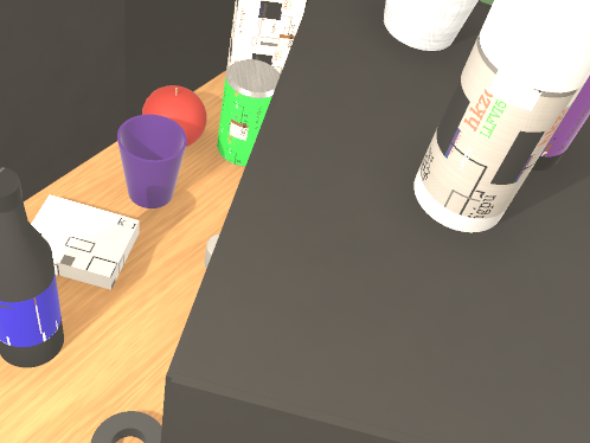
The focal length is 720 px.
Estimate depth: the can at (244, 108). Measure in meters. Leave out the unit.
0.846
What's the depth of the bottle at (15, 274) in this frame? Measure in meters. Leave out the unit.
0.598
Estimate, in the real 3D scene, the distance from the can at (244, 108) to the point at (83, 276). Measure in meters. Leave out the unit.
0.259
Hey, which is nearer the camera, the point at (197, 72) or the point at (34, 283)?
point at (34, 283)
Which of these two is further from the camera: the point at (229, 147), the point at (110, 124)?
point at (110, 124)
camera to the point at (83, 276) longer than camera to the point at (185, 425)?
Yes.
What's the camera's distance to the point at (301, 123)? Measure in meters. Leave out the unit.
0.519
